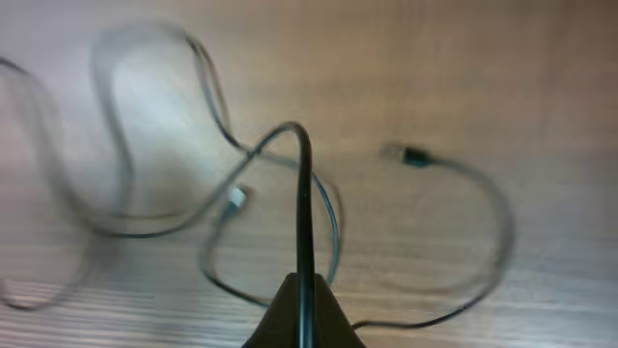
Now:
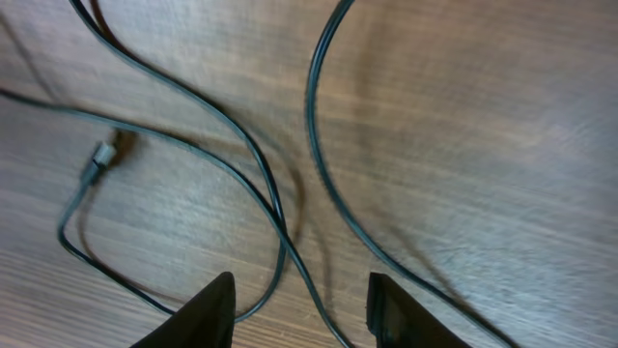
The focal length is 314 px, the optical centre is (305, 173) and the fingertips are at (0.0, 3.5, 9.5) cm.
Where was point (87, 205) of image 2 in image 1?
[217, 242]
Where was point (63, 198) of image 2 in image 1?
[203, 241]
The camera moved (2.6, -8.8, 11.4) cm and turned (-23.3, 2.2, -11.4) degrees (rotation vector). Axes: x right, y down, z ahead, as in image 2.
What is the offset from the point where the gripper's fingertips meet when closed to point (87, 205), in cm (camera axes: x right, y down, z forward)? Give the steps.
Same point in image 1: (217, 242)
Lens distortion: small
With the camera's turn undone = (217, 242) rotated by (23.3, -2.2, 11.4) degrees = (204, 93)
Shift in x = 204 - 87 = 117 px
Pixels from centre = 204 - 305 = -101 px
Depth = (focal length * move right - pixels from centre * move ahead) / shift = (314 * 2.6 - (-101) * 11.4) / 117 = (816.4 - (-1151.4)) / 117 = 1967.8 / 117 = 16.8 cm
Right of the camera = (x - centre x) * depth / focal length = (87 - 305) * 16.8 / 314 = -11.7 cm
Down from the camera = (y - centre y) * depth / focal length = (205 - 173) * 16.8 / 314 = 1.7 cm
From the fingertips = (right, down, depth) - fingertips = (-11.7, 1.7, 16.8) - (0.0, 3.5, 9.5) = (-11.7, -1.8, 7.3) cm
Between the fingers? no
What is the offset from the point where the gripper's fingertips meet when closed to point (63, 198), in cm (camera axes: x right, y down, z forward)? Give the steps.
Same point in image 1: (203, 241)
Lens distortion: small
With the camera's turn undone = (203, 241) rotated by (23.3, -2.2, 11.4) degrees = (190, 89)
Shift in x = 190 - 63 = 127 px
Pixels from centre = 190 - 305 = -115 px
Depth = (focal length * move right - pixels from centre * move ahead) / shift = (314 * 2.6 - (-115) * 11.4) / 127 = (816.4 - (-1311)) / 127 = 2127.4 / 127 = 16.8 cm
Right of the camera: about -13.1 cm
Down from the camera: about 1.4 cm
From the fingertips = (right, down, depth) - fingertips = (-13.1, 1.4, 16.8) - (0.0, 3.5, 9.5) = (-13.1, -2.1, 7.3) cm
Between the fingers? no
